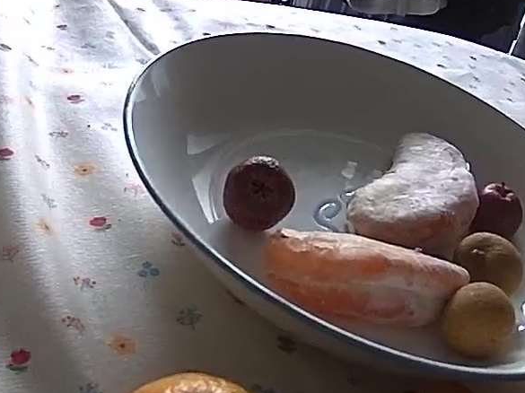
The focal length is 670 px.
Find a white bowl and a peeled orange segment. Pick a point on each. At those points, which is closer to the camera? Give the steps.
White bowl: pixel (330, 109), depth ≈ 30.8 cm
Peeled orange segment: pixel (336, 275), depth ≈ 21.1 cm
Depths: 21.1 < 30.8
Closer to the camera: peeled orange segment
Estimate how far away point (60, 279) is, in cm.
21.1
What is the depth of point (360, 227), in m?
0.25
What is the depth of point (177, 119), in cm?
25.9
